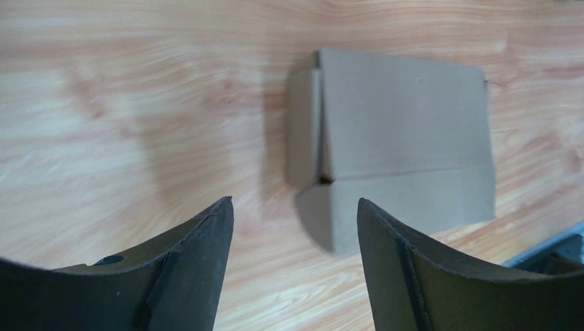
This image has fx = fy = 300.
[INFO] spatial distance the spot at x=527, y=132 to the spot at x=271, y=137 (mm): 369
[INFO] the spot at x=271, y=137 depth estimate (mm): 247
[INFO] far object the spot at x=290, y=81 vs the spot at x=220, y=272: spot at x=290, y=81
